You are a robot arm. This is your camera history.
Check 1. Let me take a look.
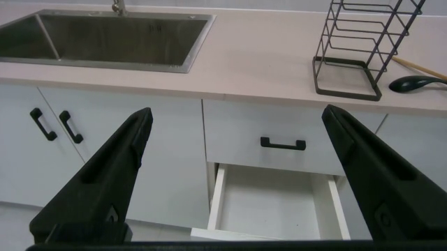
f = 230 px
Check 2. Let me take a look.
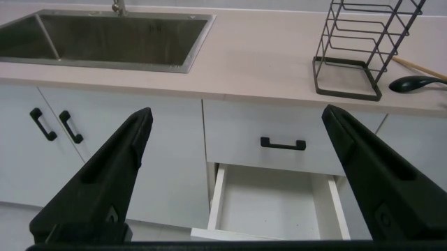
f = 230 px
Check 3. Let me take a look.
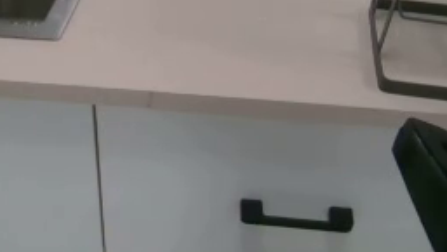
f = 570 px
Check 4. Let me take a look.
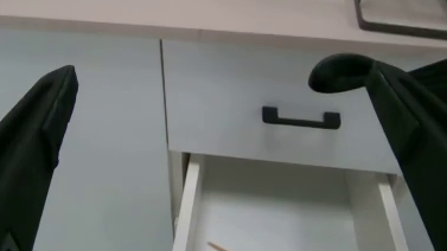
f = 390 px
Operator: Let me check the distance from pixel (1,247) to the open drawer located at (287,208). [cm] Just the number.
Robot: 68.3
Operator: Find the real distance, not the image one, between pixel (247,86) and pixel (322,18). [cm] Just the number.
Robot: 12.1
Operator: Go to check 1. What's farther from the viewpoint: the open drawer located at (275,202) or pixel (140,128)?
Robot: open drawer located at (275,202)
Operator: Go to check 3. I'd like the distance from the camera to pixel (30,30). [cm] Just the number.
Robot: 49.6
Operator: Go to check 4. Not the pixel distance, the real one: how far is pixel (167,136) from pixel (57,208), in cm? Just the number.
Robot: 31.2
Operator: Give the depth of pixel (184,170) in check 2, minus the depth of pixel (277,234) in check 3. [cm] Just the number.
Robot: 8.5
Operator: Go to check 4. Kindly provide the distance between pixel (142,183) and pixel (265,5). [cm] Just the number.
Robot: 35.6
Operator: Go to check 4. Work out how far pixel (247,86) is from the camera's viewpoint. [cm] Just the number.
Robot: 49.1
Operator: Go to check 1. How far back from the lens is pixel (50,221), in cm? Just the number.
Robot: 6.5
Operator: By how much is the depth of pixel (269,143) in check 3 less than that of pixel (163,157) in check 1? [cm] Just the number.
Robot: 12.2
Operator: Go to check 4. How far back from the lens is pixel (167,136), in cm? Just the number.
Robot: 56.6
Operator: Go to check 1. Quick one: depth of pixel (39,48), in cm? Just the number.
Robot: 84.5
